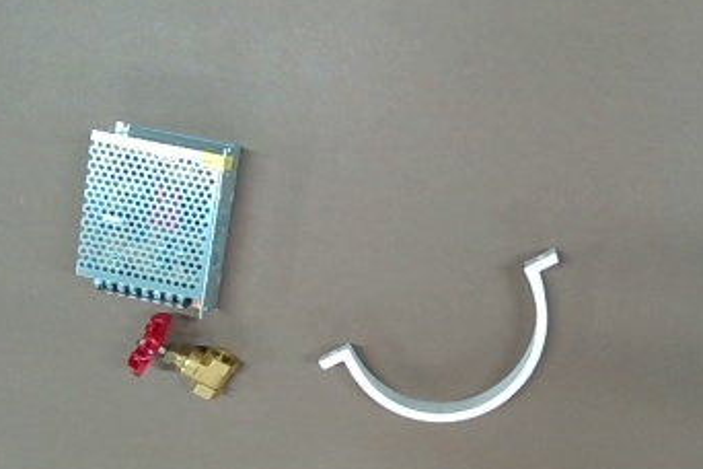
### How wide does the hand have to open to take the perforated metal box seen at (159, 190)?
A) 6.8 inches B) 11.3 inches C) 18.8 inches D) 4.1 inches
D)

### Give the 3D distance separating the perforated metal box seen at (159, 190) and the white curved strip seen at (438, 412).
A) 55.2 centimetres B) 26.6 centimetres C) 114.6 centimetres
B)

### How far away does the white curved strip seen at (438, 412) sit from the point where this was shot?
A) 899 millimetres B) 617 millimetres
B)

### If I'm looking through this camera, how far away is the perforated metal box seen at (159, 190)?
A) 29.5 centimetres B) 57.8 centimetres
B)

